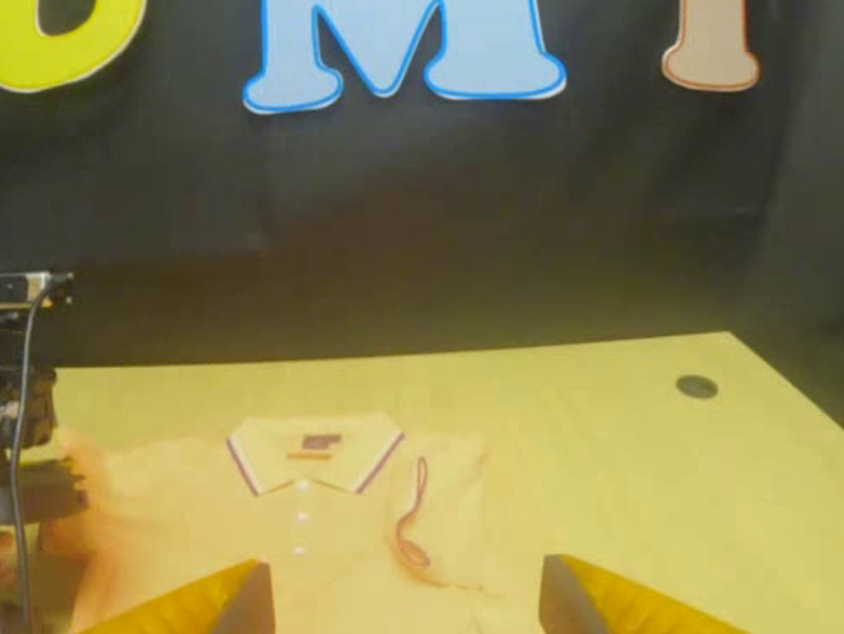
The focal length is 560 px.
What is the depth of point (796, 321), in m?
0.658
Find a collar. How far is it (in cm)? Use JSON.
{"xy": [328, 450], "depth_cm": 52.8}
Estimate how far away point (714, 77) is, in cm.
52.6
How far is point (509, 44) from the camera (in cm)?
51.8
